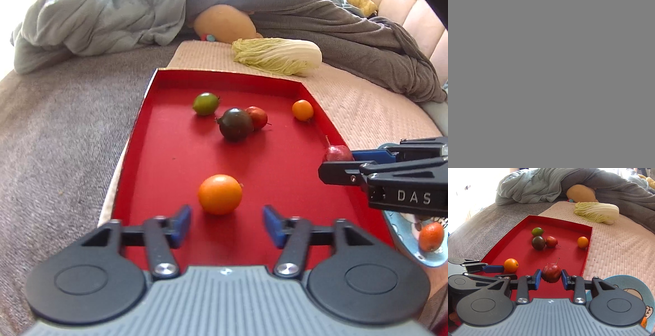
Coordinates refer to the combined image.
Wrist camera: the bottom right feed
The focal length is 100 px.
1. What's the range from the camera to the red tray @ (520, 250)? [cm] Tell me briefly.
Around 27 cm.
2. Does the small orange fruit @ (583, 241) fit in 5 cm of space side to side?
yes
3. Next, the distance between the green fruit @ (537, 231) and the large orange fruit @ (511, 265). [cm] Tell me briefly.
Around 13 cm.
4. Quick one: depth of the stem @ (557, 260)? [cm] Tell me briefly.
Estimated at 24 cm.
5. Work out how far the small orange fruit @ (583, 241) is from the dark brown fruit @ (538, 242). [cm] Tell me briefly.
It comes to 12 cm.
